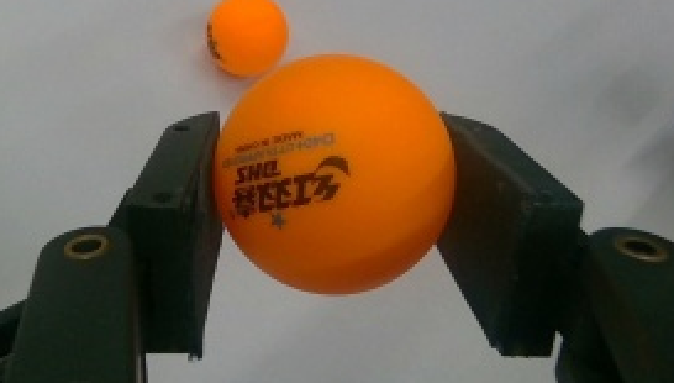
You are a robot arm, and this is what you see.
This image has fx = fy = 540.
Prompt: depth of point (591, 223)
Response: 29.9 cm from the camera.

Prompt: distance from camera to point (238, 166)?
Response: Its depth is about 8.7 cm.

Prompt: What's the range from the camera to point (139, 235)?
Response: Estimated at 7.4 cm.

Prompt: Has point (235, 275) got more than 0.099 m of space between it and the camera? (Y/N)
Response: Y

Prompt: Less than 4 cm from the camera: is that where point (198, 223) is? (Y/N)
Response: N

